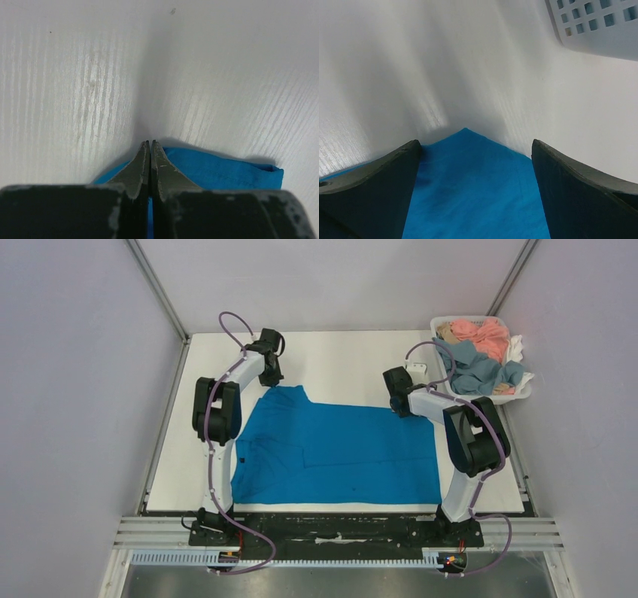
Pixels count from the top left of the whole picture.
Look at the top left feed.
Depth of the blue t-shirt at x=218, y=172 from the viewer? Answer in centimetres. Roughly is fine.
16 centimetres.
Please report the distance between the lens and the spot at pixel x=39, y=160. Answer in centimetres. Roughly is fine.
16 centimetres.
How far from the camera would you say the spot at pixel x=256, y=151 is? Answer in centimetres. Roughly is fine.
16 centimetres.
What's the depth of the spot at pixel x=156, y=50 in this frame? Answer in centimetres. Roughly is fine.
13 centimetres.
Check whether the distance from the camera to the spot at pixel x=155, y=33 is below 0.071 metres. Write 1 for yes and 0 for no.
0
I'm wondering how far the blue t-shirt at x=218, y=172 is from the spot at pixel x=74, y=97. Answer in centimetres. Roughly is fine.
12 centimetres.
